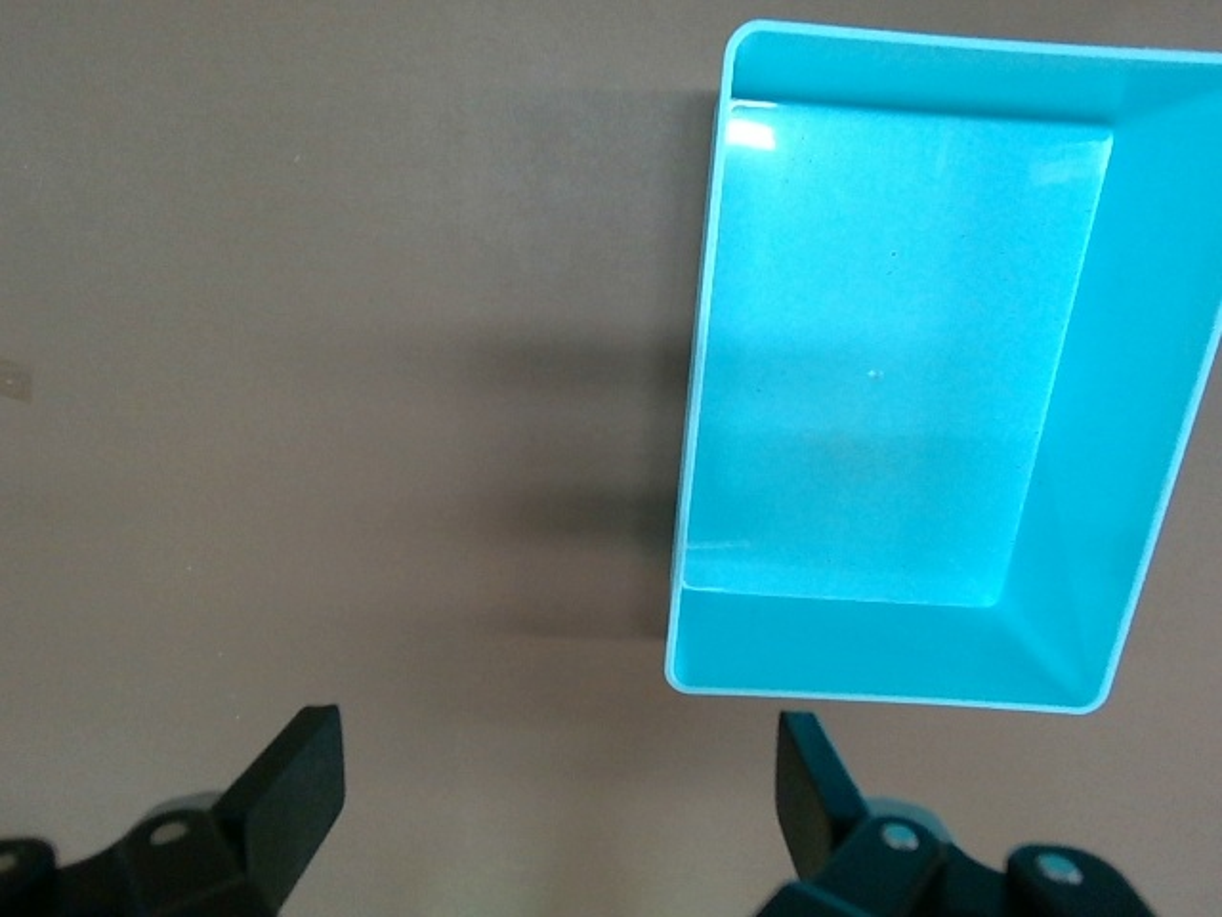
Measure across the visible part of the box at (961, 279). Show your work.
Real size ≈ 32.0 cm
Endpoints: (926, 704), (981, 40)
Size in pixels = sqrt((981 - 926)^2 + (704 - 40)^2) = 666 px
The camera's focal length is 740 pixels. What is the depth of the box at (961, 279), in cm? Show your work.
Distance from the camera = focal length * real size / size in pixels = 740 * 32.0 / 666 = 35.6 cm
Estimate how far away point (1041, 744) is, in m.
0.520
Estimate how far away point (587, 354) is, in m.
0.439
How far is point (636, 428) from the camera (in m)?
0.452
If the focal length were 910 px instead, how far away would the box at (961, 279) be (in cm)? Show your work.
Distance from the camera = focal length * real size / size in pixels = 910 * 32.0 / 666 = 43.7 cm
